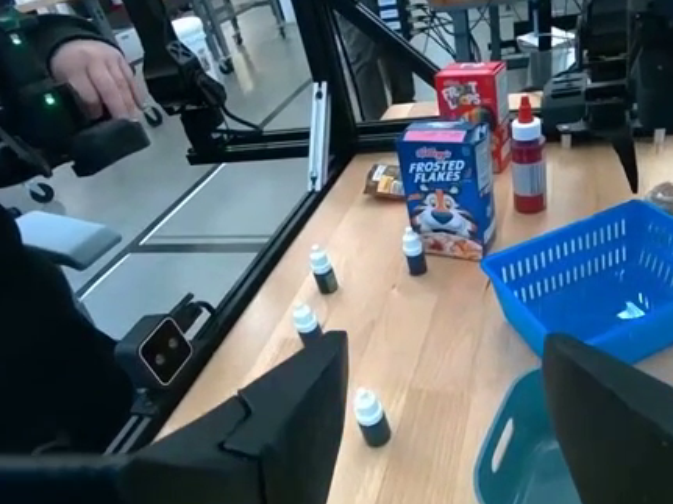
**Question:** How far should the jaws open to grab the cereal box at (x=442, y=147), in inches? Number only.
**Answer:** 3.1

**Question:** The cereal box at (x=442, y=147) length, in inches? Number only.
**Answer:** 5.0

